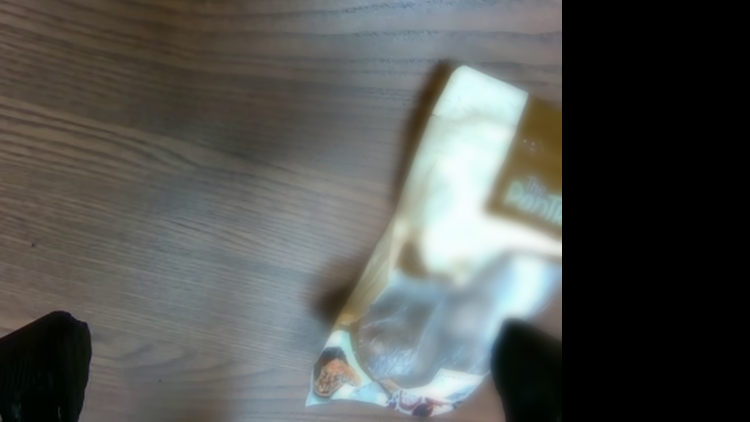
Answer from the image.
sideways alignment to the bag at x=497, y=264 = right by 5 in
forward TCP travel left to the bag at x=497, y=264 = 5 in
